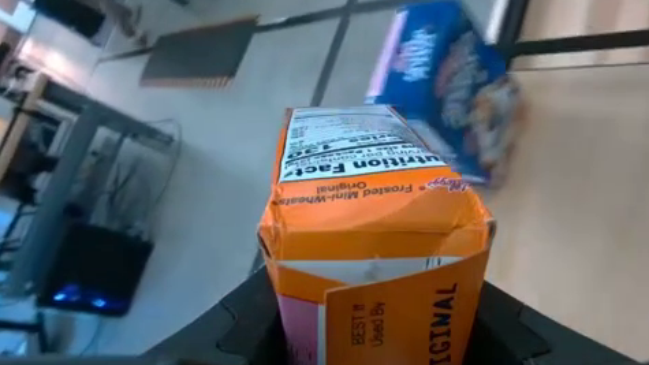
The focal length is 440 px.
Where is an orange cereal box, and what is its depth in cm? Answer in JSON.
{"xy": [376, 227], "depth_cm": 6.1}
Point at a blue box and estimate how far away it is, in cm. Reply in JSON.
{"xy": [439, 78], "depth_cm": 23.8}
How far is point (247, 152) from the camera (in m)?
2.390
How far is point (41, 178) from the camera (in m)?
2.706
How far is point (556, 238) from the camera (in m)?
0.279
